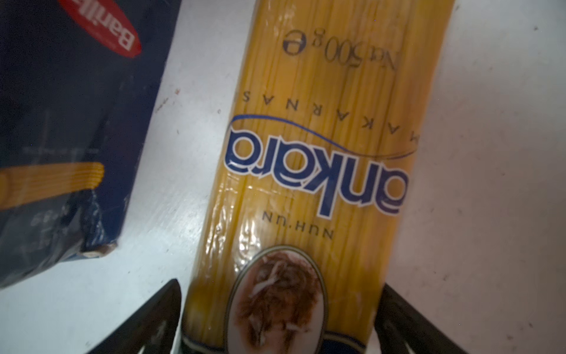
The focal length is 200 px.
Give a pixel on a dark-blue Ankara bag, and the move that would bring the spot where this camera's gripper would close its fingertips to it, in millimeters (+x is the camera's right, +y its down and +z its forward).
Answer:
(321,152), offset (18, -59, -19)

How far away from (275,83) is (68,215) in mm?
101

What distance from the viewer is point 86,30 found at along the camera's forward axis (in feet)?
0.23

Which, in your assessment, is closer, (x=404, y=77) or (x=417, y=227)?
(x=404, y=77)

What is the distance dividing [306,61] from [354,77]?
0.064 feet

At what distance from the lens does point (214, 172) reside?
0.10m

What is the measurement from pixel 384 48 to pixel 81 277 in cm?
18.5

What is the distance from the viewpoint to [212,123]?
106 millimetres

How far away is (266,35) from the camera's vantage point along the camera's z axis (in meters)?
0.08

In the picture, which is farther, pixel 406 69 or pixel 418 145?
pixel 418 145

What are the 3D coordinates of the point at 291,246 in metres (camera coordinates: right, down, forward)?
(0.007, 0.024, 0.074)

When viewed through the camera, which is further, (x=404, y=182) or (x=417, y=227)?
(x=417, y=227)

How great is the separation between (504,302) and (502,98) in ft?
0.29

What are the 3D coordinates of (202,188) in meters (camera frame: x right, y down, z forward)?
(-0.038, 0.006, 0.106)

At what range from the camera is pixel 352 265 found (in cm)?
7.4

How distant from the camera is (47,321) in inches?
4.50

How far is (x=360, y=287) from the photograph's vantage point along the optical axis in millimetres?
74

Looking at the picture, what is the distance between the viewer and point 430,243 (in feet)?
0.31
